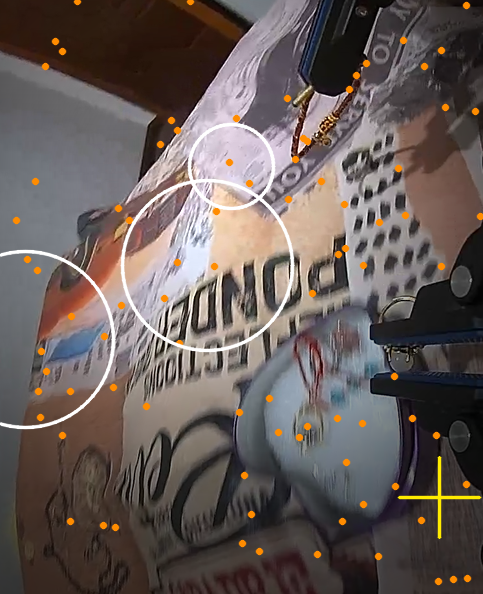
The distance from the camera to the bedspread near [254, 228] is 28.5 centimetres.
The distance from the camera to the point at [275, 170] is 30.1 centimetres.
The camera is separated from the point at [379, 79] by 25.2 centimetres.
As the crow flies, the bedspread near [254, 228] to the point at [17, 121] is 194.0 centimetres.
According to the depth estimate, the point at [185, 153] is 52.5 centimetres from the camera.
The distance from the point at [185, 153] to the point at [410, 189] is 38.4 centimetres.
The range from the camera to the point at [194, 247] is 33.7 centimetres.
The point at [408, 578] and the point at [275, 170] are 28.6 centimetres apart.
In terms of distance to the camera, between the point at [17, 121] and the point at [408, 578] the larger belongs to the point at [17, 121].
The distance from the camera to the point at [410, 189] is 21.1 centimetres.
